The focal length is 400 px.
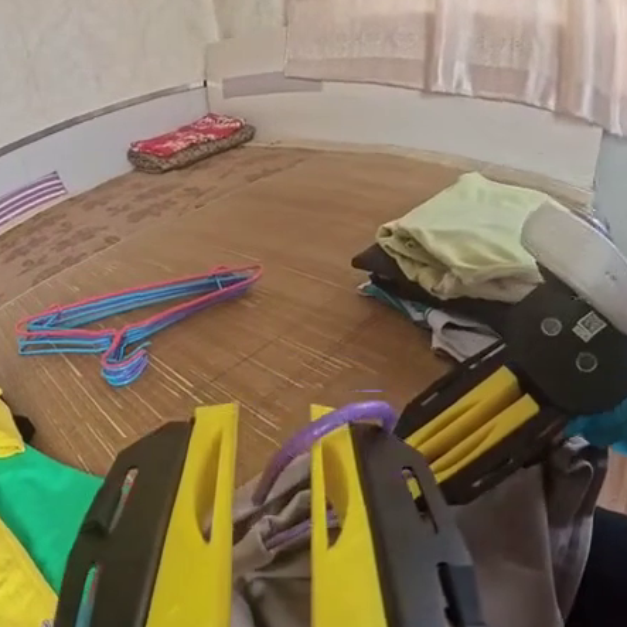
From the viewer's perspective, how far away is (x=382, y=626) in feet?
0.177

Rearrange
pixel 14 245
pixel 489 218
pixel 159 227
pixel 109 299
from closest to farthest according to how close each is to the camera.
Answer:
pixel 489 218 → pixel 109 299 → pixel 159 227 → pixel 14 245

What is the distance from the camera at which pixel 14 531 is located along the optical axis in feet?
1.005

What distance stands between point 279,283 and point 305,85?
1.450 metres

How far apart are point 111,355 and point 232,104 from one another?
197.4 centimetres

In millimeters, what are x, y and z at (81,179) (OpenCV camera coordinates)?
(-1121, -720, 1763)

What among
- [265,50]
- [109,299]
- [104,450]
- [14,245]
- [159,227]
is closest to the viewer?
[104,450]

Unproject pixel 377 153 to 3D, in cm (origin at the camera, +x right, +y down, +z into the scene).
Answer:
(25.4, -63.9, 154.9)

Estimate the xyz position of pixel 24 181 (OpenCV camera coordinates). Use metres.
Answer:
(-1.311, -0.688, 1.550)

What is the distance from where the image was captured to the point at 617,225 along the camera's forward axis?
4.246 ft

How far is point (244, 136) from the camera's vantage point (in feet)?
6.533

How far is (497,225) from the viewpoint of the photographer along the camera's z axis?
54.6 cm

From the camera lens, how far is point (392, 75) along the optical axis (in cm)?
150.3

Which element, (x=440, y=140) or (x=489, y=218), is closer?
(x=489, y=218)

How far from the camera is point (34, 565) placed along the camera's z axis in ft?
0.903

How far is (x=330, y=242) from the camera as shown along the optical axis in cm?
90.6

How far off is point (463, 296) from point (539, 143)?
111.4 centimetres

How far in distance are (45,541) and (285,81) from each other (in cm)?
206.6

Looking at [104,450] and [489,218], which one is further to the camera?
[489,218]

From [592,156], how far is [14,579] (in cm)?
173.5

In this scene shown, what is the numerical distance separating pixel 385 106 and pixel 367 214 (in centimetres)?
83.4

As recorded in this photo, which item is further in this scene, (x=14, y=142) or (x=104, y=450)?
(x=14, y=142)

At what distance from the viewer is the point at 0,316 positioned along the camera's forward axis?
82.4cm
